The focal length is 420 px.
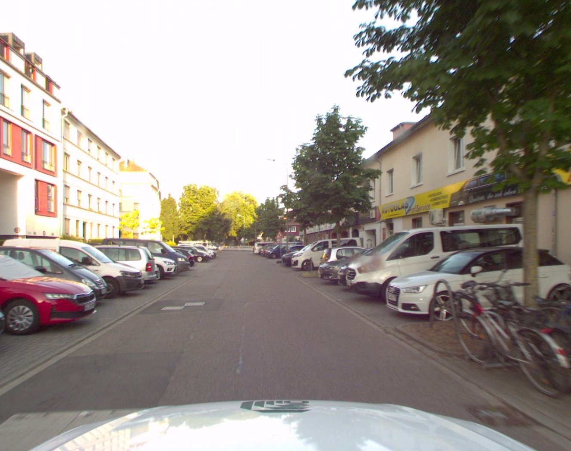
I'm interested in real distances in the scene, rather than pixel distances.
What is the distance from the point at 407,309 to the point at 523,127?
12.8ft

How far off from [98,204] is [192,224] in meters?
11.7

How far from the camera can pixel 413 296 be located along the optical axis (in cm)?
856

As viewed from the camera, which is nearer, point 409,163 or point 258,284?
point 258,284

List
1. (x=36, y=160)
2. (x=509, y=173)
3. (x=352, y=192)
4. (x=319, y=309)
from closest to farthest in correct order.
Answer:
1. (x=509, y=173)
2. (x=319, y=309)
3. (x=352, y=192)
4. (x=36, y=160)

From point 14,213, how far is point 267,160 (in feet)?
64.8

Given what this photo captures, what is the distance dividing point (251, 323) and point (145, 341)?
7.58 feet

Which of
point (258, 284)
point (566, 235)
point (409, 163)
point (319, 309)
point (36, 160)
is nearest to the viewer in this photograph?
point (319, 309)

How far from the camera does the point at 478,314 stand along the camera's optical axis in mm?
5211

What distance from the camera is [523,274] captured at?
7.19m

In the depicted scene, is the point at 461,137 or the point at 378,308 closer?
the point at 461,137

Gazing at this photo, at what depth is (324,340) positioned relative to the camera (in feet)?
22.8

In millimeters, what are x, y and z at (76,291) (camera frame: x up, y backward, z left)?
(-1281, -8003, 4130)

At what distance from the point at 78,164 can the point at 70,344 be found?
40750 mm

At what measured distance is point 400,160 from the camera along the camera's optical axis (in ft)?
86.6

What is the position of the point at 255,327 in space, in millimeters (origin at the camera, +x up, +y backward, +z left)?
(-1956, -7987, 597)

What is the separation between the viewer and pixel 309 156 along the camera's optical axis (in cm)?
2046

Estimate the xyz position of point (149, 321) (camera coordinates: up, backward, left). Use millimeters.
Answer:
(-2102, -9060, 3023)

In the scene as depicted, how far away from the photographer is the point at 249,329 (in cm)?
779

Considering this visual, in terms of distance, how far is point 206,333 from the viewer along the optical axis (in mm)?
7492

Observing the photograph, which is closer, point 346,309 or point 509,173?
point 509,173

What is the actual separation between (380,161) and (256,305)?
21601 millimetres

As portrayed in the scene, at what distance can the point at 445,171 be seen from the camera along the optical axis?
20.6 metres
